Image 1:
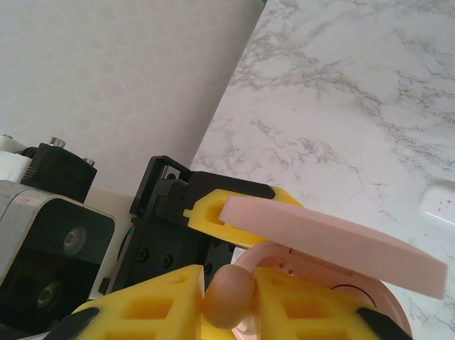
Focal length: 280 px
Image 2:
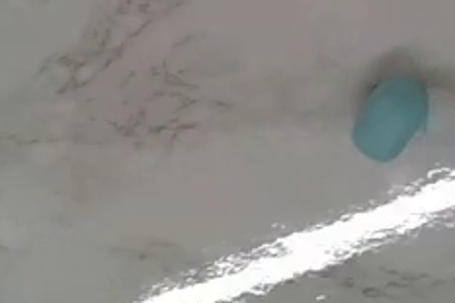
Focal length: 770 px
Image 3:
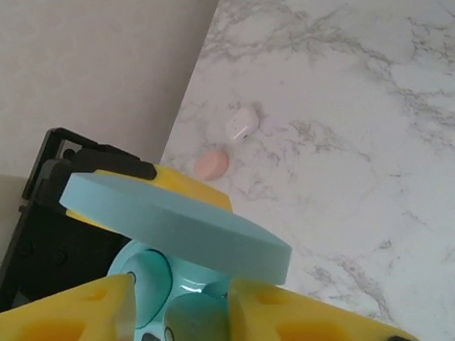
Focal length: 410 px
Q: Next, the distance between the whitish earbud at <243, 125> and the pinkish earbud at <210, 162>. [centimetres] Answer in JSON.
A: {"value_cm": 7.8}
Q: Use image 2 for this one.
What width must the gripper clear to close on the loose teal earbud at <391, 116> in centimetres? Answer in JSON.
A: {"value_cm": 1.5}
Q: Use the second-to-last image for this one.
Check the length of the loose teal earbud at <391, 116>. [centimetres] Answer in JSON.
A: {"value_cm": 2.3}
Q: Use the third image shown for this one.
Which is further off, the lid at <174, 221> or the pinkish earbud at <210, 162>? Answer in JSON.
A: {"value": "pinkish earbud"}
